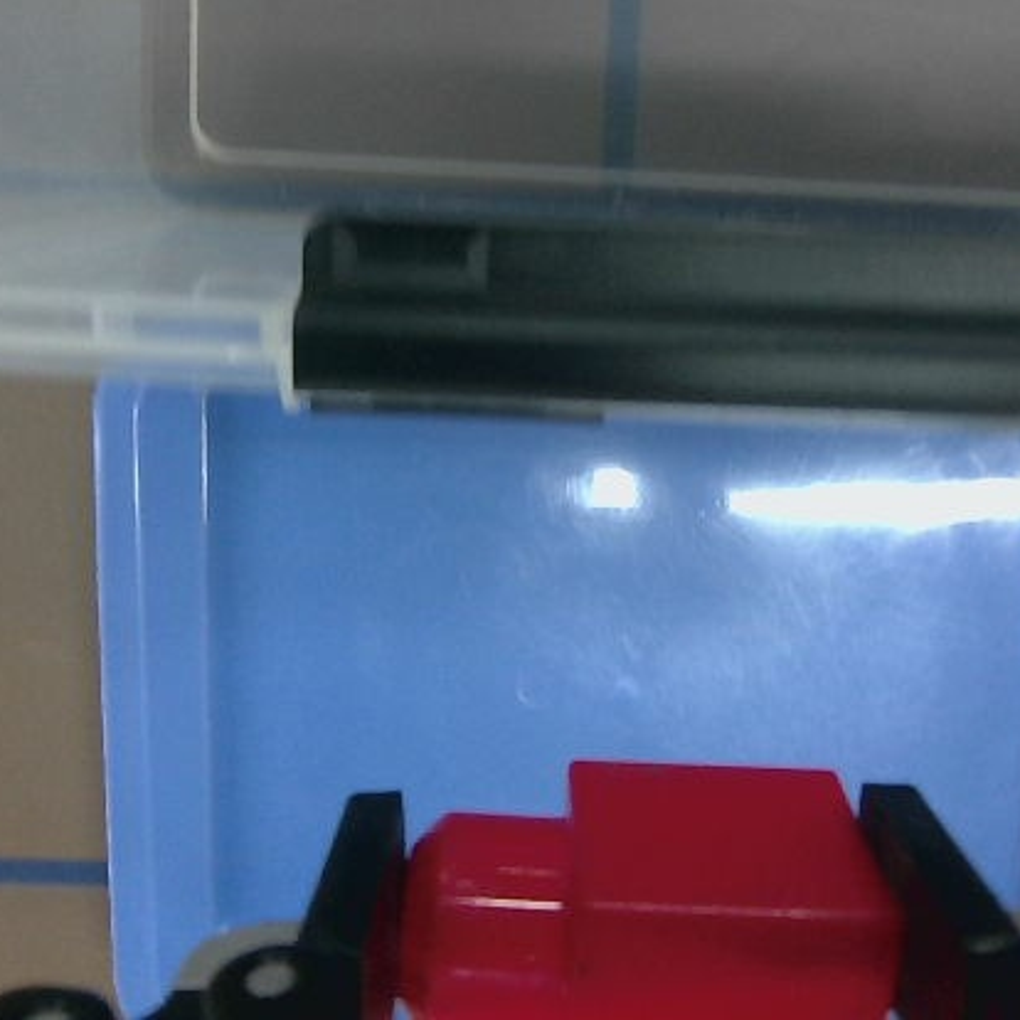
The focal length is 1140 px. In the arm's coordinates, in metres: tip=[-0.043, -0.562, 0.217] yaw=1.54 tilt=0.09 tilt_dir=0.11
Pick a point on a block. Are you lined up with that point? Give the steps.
Block: at (646, 895)
Spot straight below the gripper: (629, 841)
Gap right in the picture ≈ 0.000 m
Gap up in the picture ≈ 0.009 m, after correcting for the viewing angle (in raw pixels, the point is below the landing spot)
Picture right, in the arm's axes = (cos(yaw), sin(yaw)) = (cos(1.54), sin(1.54)) = (0.031, 1.000)
Picture up, in the arm's axes = (-sin(yaw), cos(yaw)) = (-1.000, 0.031)
Move = gap right · picture right + gap up · picture up = 0.000 · (0.031, 1.000) + 0.009 · (-1.000, 0.031) = (-0.009, 0.000) m
New position = tip + move = (-0.043, -0.562) + (-0.009, 0.000) = (-0.052, -0.562) m
Distance to move = √((-0.009)² + 0.000²) = 0.009 m
Lined up (within 0.02 m)? 0.009 < 0.02, so yes
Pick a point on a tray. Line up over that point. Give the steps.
Tray: at (609, 602)
Spot straight below the gripper: (629, 841)
Gap right in the picture ≈ 0.012 m
Gap up in the picture ≈ -0.042 m, after correcting for the viewing angle (in raw pixels, the point is above the landing spot)
Picture right, in the arm's axes = (cos(yaw), sin(yaw)) = (cos(1.54), sin(1.54)) = (0.031, 1.000)
Picture up, in the arm's axes = (-sin(yaw), cos(yaw)) = (-1.000, 0.031)
Move = gap right · picture right + gap up · picture up = 0.012 · (0.031, 1.000) + (-0.042) · (-1.000, 0.031) = (0.042, 0.011) m
New position = tip + move = (-0.043, -0.562) + (0.042, 0.011) = (-0.001, -0.551) m
Distance to move = √(0.042² + 0.011²) = 0.043 m
Already lined up (within 0.02 m)? 0.043 ≥ 0.02, so no
